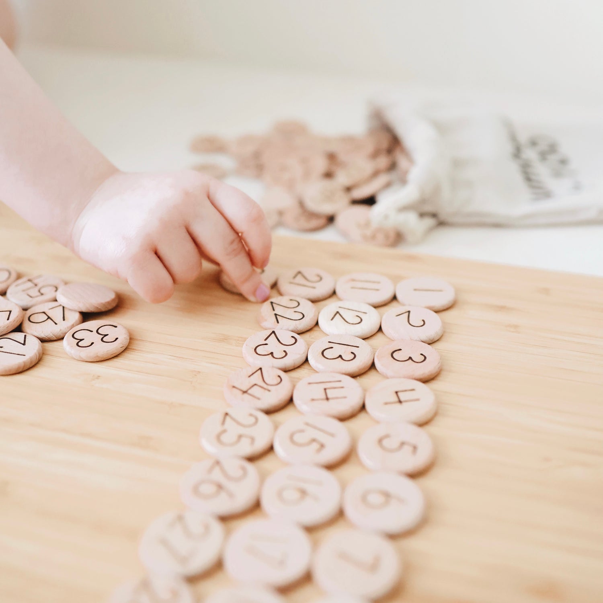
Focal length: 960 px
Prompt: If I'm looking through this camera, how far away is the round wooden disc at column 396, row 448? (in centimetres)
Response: It's 30.5 centimetres away.

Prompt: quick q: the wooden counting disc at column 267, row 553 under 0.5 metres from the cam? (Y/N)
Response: Y

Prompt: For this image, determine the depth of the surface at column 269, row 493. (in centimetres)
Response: Close to 29.2 centimetres.

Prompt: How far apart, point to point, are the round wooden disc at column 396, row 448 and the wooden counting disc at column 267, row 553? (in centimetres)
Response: Approximately 5.5 centimetres.

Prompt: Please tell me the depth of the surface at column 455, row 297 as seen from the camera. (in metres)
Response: 0.373 metres.

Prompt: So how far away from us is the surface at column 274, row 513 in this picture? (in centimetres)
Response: 28.7 centimetres or so.

